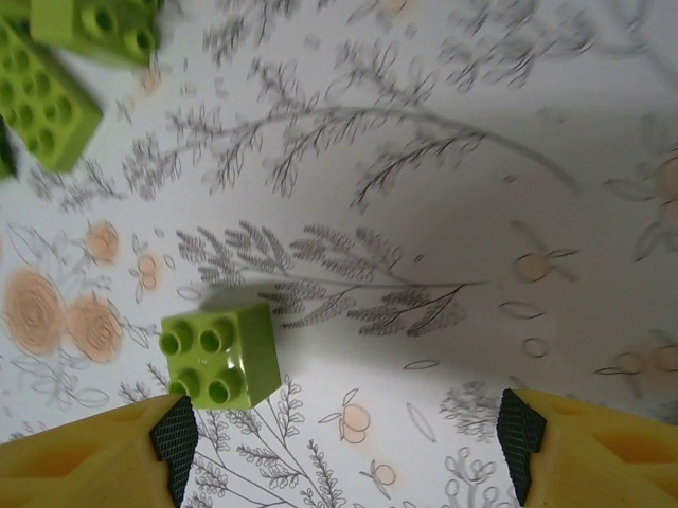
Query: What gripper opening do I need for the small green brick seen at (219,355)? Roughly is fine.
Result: Probably around 4 cm.
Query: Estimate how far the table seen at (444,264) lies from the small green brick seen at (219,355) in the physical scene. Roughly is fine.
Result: Straight line: 8 cm.
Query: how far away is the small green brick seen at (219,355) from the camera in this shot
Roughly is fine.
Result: Maybe 13 cm.
